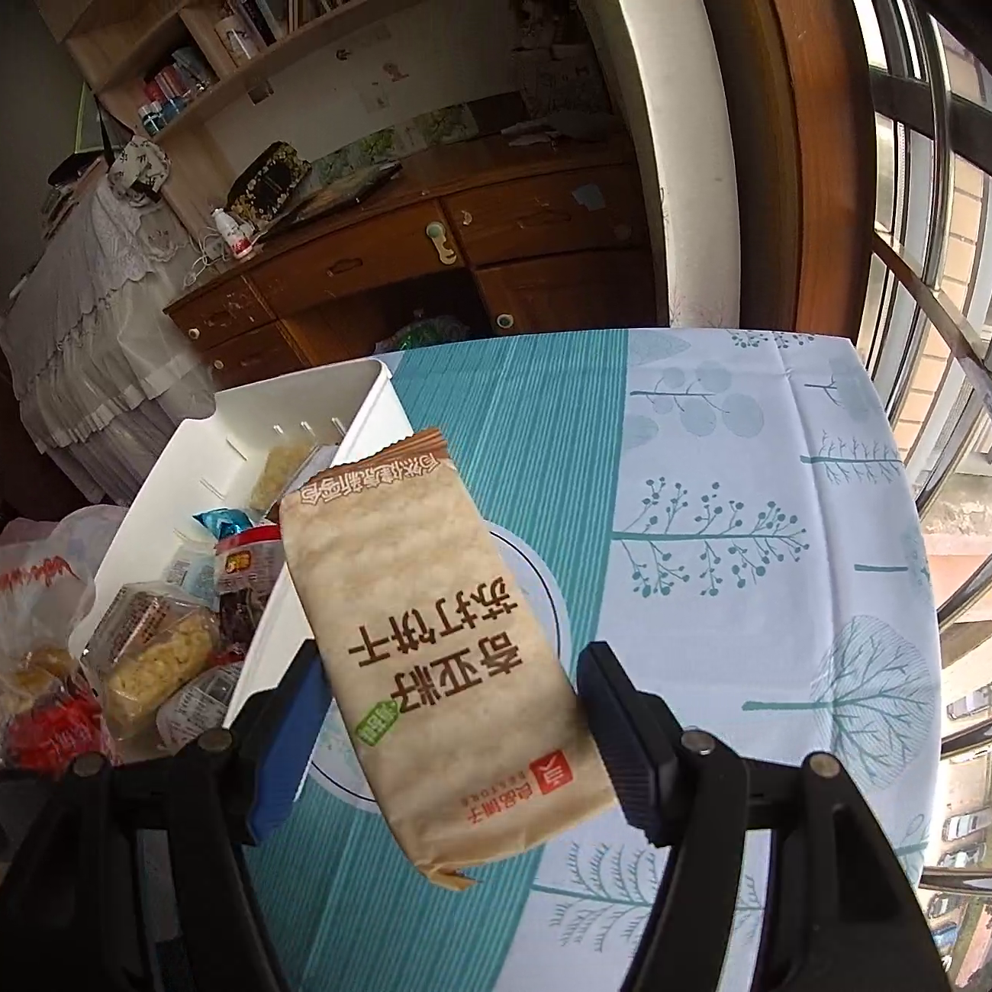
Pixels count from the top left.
[request] What width must the gripper clear to close on the tan cracker packet? I need it in millimetres. Roughly is fine. Say it as you would aloud.
[reply] fifty-six millimetres
[request] Find the distance between the wooden cabinet at pixel [449, 255] and the tan cracker packet at pixel [431, 633]. I need it in millimetres. Roughly is fine. Say it as you would aloud.
[reply] eight hundred thirty-one millimetres
